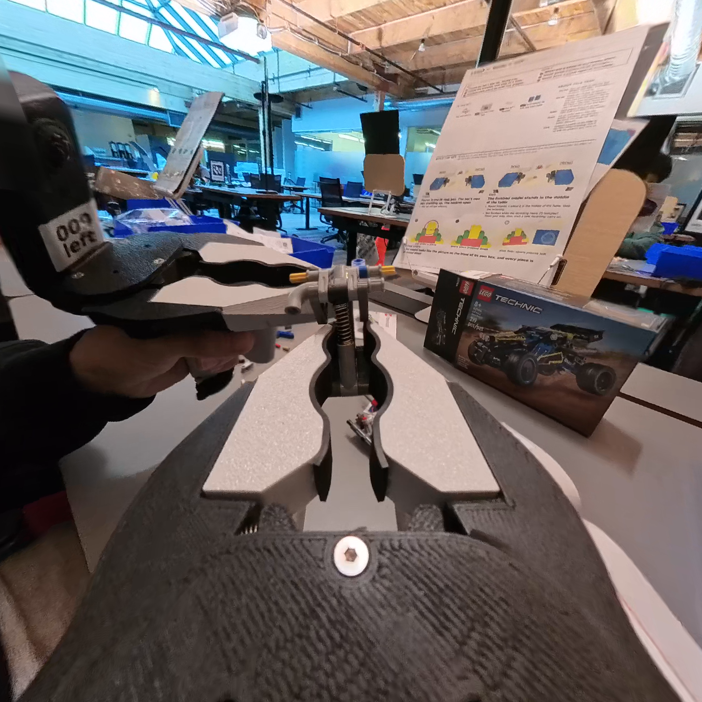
lens-to-point at 227,329 distance ... 6.3 inches
the point at 148,372 / the point at 550,257 distance ... 21.0 inches
the point at 632,563 distance from viewpoint ... 8.9 inches
the point at 57,285 distance from viewpoint ... 6.7 inches
